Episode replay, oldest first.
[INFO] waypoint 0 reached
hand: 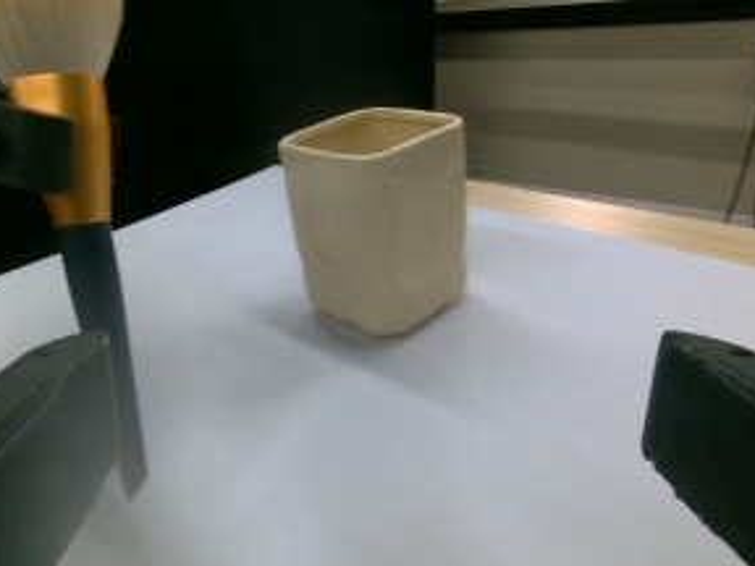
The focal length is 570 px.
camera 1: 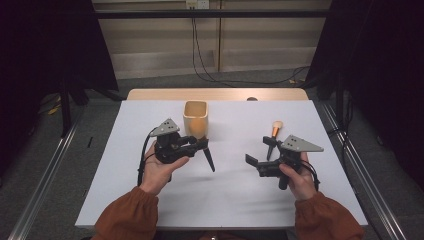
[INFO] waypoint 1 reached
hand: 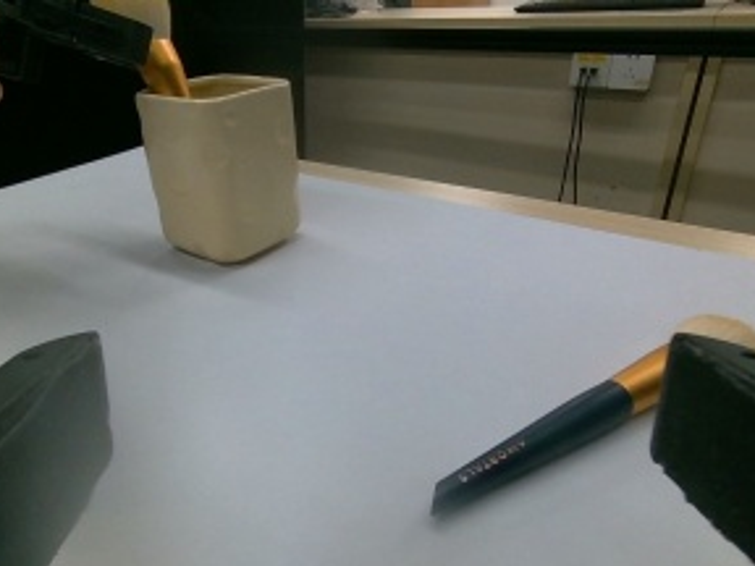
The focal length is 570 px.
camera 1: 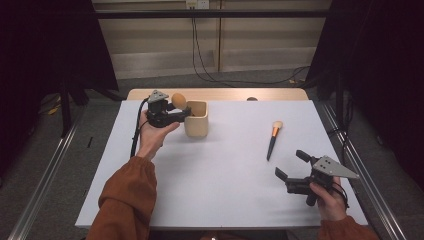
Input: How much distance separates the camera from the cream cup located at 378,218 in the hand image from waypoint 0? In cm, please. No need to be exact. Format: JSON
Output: {"value_cm": 28}
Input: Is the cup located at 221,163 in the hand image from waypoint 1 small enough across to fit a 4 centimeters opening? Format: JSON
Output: {"value": false}
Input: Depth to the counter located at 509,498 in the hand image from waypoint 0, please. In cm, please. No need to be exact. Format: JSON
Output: {"value_cm": 22}
